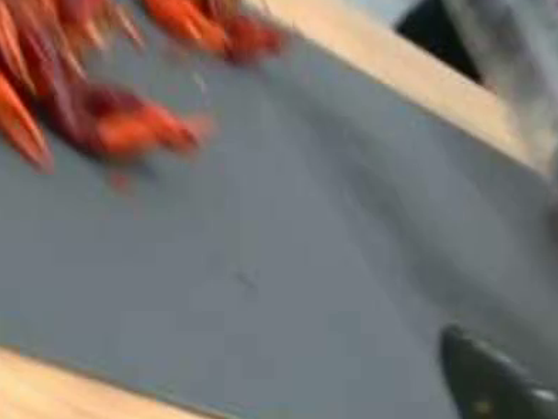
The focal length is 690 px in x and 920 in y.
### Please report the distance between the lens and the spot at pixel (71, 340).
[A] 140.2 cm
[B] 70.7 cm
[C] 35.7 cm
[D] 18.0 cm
[D] 18.0 cm

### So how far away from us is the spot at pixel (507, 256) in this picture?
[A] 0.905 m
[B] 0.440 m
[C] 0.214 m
[B] 0.440 m

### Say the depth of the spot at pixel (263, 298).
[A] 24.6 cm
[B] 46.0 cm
[A] 24.6 cm

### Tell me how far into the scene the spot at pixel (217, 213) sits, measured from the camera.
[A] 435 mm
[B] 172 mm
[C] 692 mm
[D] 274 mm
[D] 274 mm

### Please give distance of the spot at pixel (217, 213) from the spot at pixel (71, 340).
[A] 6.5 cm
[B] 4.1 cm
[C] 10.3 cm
[C] 10.3 cm

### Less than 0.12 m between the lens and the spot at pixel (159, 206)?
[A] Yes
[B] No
[B] No

